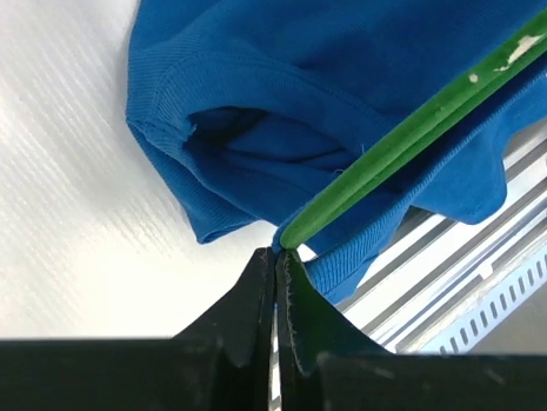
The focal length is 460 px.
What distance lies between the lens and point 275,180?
22.4 cm

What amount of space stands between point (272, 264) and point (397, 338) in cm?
23.8

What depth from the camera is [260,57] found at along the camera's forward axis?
0.205 meters

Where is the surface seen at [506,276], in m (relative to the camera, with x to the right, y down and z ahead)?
(0.184, 0.056, 0.362)

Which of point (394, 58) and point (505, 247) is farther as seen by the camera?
point (505, 247)

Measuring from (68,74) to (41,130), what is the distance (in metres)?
0.027

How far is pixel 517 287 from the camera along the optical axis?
373 mm

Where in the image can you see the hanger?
(454, 93)

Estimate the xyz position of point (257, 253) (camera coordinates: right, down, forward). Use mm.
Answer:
(-5, 14, 136)

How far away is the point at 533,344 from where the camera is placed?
0.403 meters

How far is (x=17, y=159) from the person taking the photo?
20.1 cm

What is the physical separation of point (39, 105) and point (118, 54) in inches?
1.61

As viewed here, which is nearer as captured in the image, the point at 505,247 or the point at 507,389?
the point at 507,389

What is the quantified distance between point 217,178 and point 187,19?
7.2cm

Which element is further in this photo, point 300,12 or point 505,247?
point 505,247

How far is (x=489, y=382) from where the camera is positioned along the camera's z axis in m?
0.032

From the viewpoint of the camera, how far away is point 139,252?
23.5cm

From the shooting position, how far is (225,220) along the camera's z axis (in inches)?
8.54
